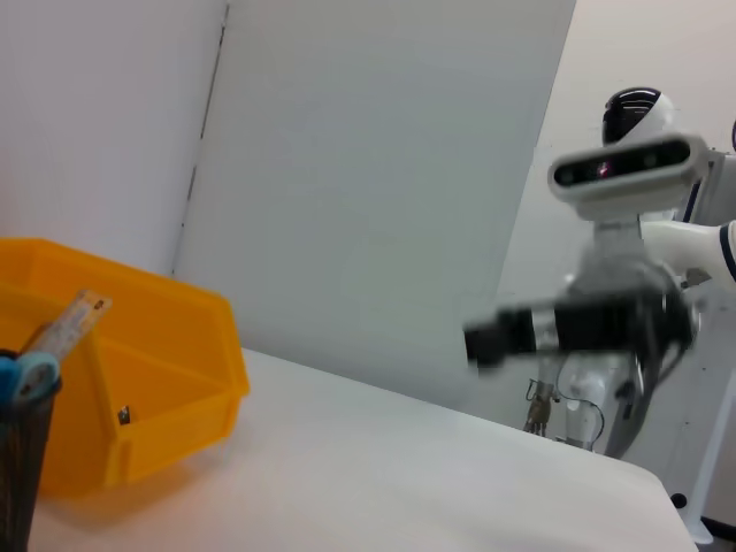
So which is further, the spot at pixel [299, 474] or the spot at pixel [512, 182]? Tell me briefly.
It's the spot at pixel [512, 182].
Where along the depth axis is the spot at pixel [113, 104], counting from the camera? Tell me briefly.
The camera is 66.6 cm from the spot at pixel [113, 104].
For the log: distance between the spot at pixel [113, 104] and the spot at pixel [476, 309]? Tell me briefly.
Around 45.8 cm.
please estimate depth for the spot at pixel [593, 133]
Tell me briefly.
About 260.4 cm.
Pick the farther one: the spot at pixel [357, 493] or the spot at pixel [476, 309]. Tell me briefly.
The spot at pixel [476, 309] is farther.
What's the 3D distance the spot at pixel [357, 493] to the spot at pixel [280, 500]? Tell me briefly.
Roughly 6.7 cm.
